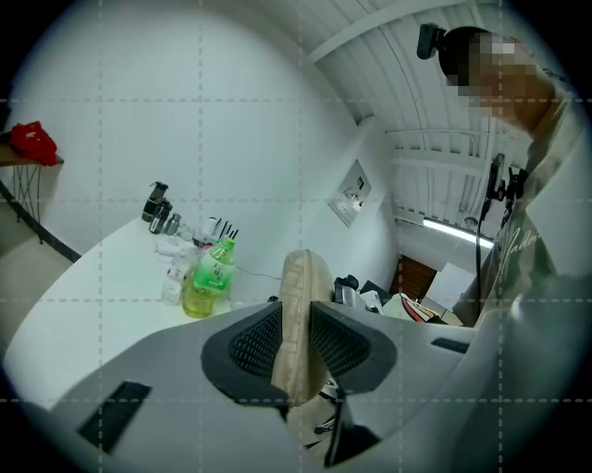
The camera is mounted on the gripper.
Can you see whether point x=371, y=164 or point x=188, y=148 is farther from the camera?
Point x=371, y=164
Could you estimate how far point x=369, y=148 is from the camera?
Approximately 4.3 ft
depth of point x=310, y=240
Approximately 4.2 ft
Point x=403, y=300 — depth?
Approximately 2.4 ft
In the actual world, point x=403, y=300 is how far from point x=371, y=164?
Approximately 4.7 ft
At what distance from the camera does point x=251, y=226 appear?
Approximately 3.8 ft
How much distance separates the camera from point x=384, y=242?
Approximately 9.3 ft
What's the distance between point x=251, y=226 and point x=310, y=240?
Approximately 1.7 ft
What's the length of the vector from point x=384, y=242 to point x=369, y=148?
Approximately 7.3 ft
